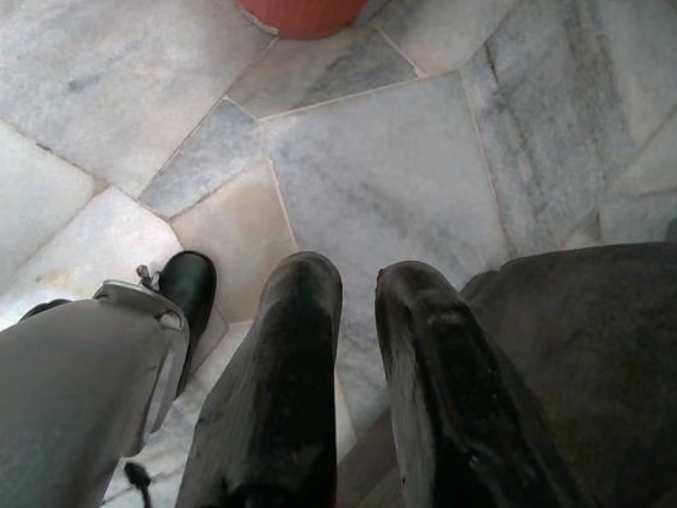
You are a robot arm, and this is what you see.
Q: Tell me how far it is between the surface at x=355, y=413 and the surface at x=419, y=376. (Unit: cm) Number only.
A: 63.9
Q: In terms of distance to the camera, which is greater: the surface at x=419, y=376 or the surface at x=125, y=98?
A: surface at x=125, y=98
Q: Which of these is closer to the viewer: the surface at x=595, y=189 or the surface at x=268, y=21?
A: surface at x=268, y=21
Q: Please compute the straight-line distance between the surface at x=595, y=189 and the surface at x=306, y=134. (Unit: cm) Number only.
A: 43.5
